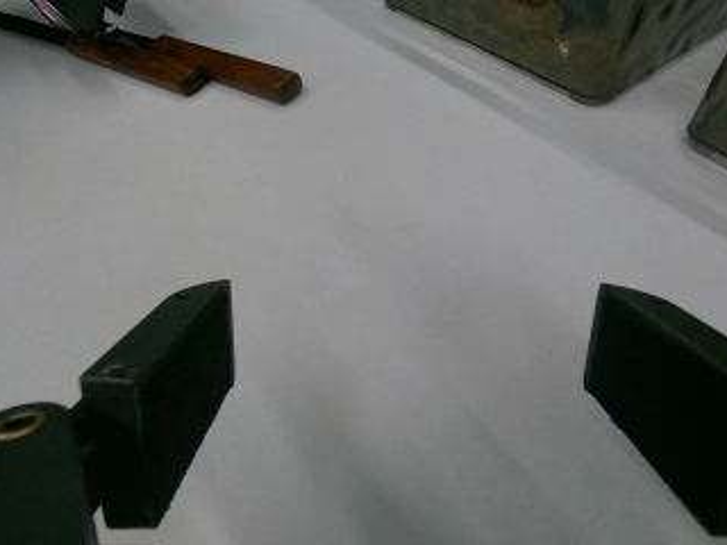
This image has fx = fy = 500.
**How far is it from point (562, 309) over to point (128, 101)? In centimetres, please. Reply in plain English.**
Around 22.7 centimeters.

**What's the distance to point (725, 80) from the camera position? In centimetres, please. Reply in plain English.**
16.9 centimeters or so.

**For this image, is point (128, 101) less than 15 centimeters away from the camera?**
No

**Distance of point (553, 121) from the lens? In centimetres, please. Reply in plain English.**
Roughly 20.6 centimeters.

